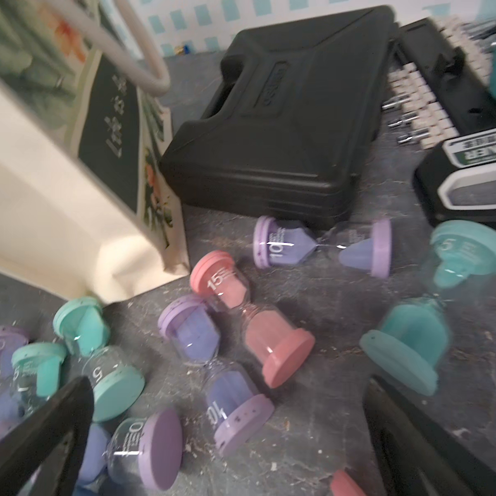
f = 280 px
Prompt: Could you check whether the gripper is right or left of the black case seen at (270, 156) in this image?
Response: left

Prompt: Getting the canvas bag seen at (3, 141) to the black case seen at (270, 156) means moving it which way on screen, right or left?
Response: right

